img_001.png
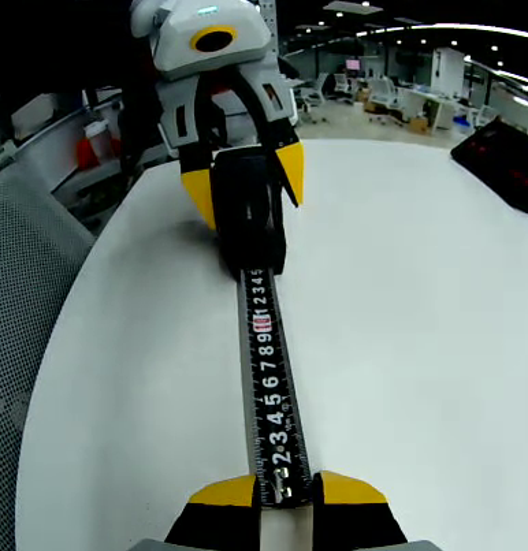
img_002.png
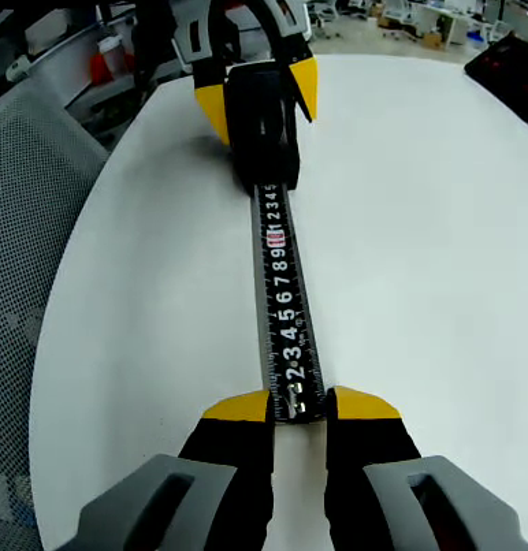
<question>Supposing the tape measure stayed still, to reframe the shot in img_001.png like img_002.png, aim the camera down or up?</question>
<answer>down</answer>
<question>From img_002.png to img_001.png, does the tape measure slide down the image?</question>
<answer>yes</answer>
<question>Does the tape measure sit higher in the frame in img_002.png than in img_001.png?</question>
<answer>yes</answer>
